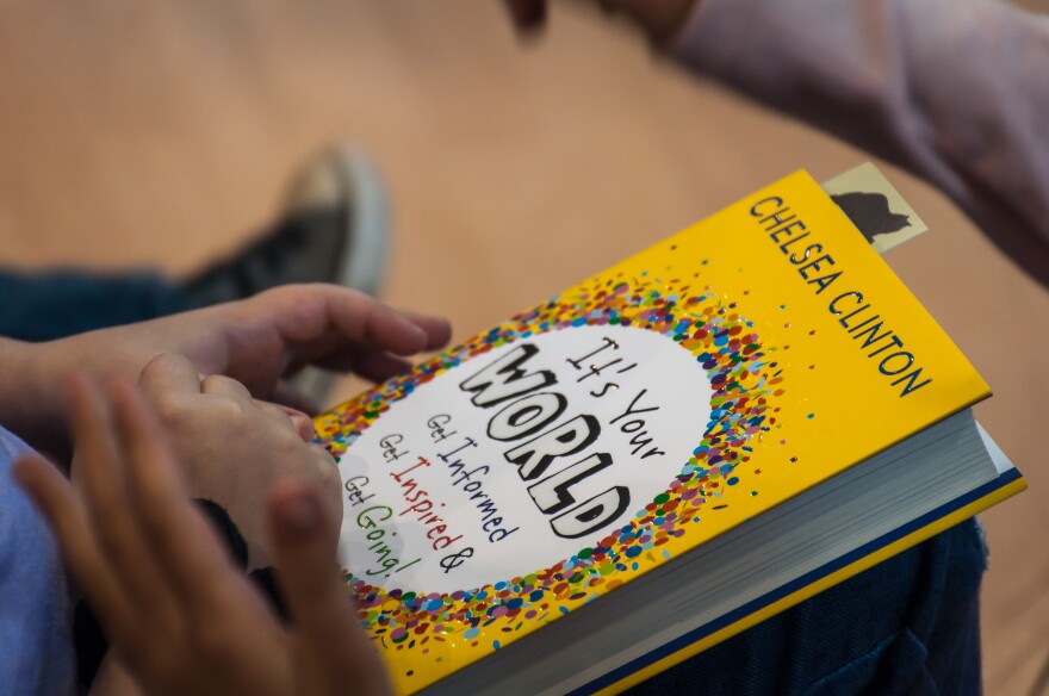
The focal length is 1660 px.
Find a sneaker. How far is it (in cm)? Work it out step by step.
Position in the image: (311, 244)
Opposite edges: (199, 306), (373, 166)
Size in pixels = sqrt((373 - 199)^2 + (306 - 166)^2) = 223 px
Actual size ≈ 14.0 cm
Distance from the camera = focal length * actual size / size in pixels = 1660 * 14.0 / 223 = 104.2 cm
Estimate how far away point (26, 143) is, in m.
1.17
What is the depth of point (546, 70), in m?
1.13
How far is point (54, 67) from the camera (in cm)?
121.9
